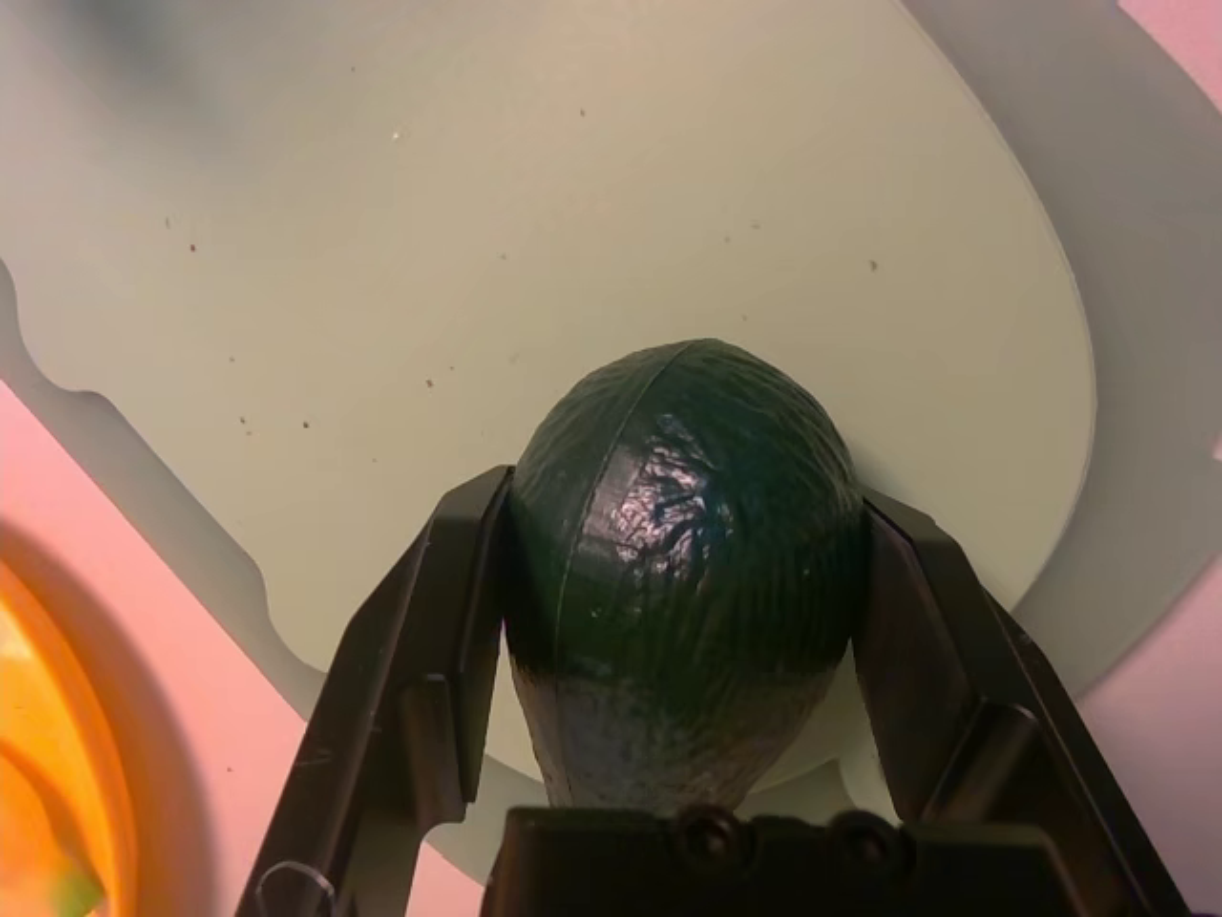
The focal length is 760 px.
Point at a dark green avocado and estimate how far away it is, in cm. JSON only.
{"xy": [690, 514], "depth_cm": 9.6}
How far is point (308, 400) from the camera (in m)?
0.18
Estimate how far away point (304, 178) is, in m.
0.17
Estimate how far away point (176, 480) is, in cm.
19.9
